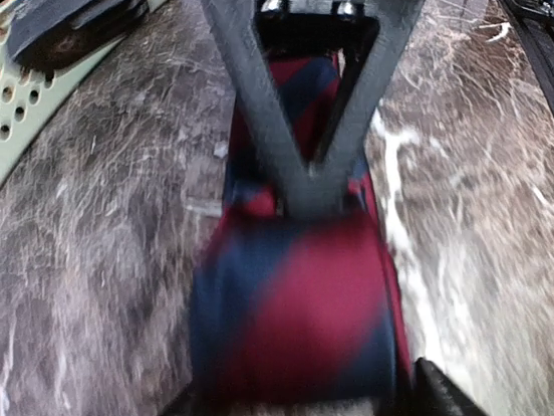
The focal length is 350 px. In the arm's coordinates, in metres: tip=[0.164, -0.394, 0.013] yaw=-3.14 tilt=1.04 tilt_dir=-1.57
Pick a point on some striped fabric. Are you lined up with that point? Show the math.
Striped fabric: at (295, 310)
Going straight down, the gripper lands at: (320, 382)
Offset right in the image ≈ -0.006 m
Offset up in the image ≈ 0.015 m
Image right, in the arm's axes = (cos(yaw), sin(yaw)) = (cos(-3.14), sin(-3.14)) = (-1.000, -0.002)
Image up, in the arm's axes = (-sin(yaw), cos(yaw)) = (0.002, -1.000)
Move = offset right · image right + offset up · image up = -0.006 · (-1.000, -0.002) + 0.015 · (0.002, -1.000) = (0.006, -0.015) m
Target = tip + move = (0.164, -0.394) + (0.006, -0.015) = (0.170, -0.409) m
Length of the move = √(0.006² + (-0.015)²) = 0.016 m
Lined up (within 0.02 m)? 0.016 < 0.02, so yes
